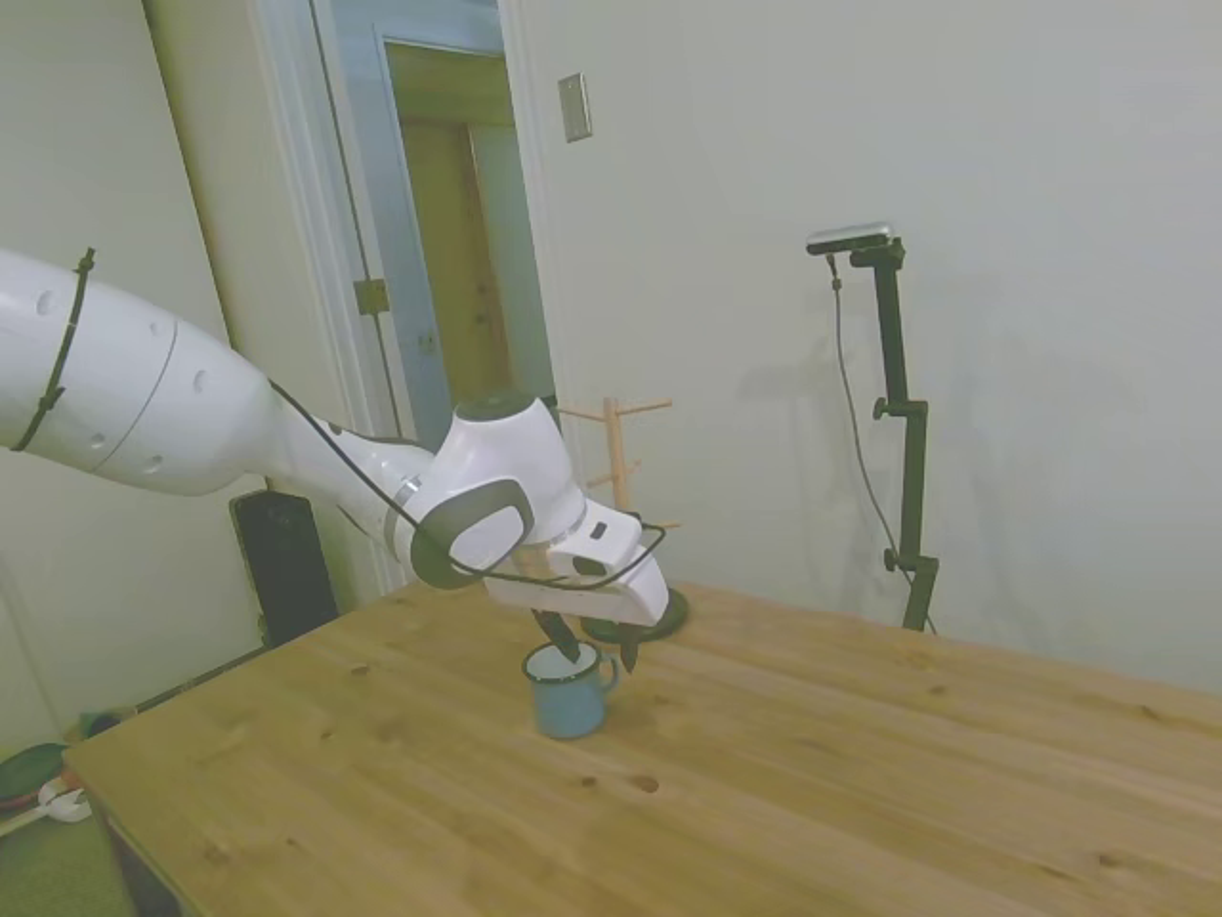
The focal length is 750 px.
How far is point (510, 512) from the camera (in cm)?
62.0
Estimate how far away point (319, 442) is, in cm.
62.7
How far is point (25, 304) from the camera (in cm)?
39.4
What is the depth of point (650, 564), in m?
0.707
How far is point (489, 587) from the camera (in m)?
0.794
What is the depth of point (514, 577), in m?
0.770
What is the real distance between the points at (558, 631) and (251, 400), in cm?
43.2
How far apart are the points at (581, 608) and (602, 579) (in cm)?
7.3
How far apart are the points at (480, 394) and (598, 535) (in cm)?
16.7
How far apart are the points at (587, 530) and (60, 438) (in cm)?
40.4
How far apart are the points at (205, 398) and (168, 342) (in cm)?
4.0
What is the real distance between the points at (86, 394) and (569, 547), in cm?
38.5
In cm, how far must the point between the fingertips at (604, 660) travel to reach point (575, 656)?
3.2
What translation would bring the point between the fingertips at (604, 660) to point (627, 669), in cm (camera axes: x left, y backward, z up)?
-2.5, 2.9, -0.2
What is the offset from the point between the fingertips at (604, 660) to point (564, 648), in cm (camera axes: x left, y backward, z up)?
4.4, 0.4, 1.4
